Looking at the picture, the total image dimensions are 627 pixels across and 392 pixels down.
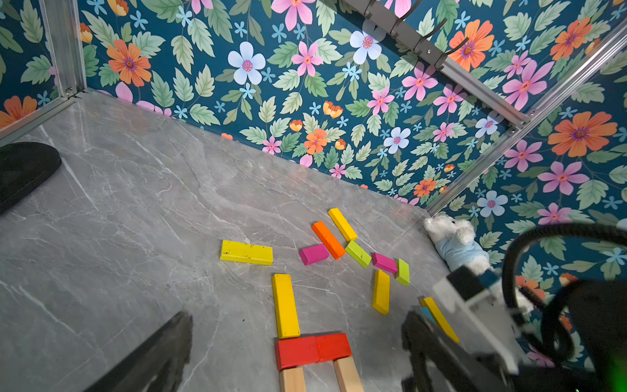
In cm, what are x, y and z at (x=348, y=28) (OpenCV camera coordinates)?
(10.5, -36.4, 50.7)

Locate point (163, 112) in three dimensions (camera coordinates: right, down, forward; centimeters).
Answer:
(-36.5, -20.6, 57.2)

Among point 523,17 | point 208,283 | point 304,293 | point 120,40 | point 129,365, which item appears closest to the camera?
point 129,365

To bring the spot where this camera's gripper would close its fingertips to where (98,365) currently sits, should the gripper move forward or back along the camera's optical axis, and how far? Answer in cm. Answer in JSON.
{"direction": "forward", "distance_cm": 12.7}

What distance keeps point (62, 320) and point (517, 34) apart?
3.204 feet

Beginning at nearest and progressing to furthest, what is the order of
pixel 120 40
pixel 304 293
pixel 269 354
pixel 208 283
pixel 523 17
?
pixel 269 354
pixel 208 283
pixel 304 293
pixel 120 40
pixel 523 17

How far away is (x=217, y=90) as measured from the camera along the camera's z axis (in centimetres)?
55.7

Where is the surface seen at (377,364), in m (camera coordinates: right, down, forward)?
(0.120, 0.255, 0.356)

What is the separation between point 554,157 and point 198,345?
949 mm

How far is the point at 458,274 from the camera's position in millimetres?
247

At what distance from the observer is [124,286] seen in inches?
10.91

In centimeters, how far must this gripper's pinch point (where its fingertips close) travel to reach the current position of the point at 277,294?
27.1

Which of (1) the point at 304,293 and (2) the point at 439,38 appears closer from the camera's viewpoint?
(1) the point at 304,293

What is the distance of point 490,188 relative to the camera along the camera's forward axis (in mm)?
741

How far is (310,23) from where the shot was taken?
493 millimetres

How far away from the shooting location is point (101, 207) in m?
0.330

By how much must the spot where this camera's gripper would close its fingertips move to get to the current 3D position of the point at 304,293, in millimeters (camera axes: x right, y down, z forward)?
(1, 108, 289)

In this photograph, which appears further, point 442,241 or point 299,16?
point 442,241

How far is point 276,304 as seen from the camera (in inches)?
13.38

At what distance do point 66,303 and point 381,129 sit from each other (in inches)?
28.68

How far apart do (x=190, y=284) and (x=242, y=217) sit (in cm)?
15.3

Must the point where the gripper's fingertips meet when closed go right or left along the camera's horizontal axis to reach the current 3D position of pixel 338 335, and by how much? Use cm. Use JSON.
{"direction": "right", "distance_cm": 5.5}

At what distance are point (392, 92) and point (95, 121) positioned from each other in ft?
2.284

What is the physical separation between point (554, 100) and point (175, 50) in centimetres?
101.8

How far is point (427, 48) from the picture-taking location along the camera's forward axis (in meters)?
0.510

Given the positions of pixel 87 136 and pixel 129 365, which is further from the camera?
pixel 87 136

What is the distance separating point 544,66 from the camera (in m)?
0.595
